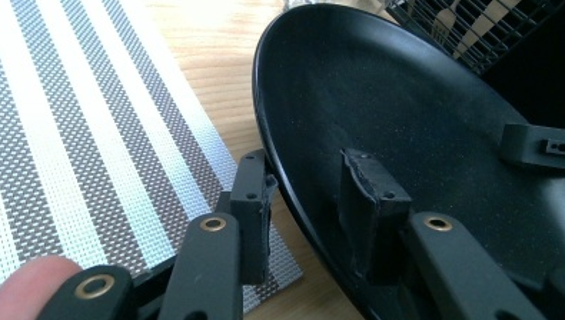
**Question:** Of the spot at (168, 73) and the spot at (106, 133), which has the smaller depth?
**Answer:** The spot at (106, 133)

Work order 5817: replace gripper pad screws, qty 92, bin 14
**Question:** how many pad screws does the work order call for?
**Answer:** 92 screws

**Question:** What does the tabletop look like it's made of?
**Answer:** It looks like light-coloured wood.

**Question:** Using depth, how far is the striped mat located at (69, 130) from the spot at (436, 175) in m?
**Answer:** Approx. 0.194 m

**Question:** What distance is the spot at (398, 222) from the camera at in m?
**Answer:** Approx. 0.076 m

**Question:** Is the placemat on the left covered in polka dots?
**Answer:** No, it has stripes.

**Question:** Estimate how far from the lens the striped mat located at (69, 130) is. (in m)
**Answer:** Approx. 0.132 m

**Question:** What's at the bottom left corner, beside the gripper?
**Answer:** a person's fingertip

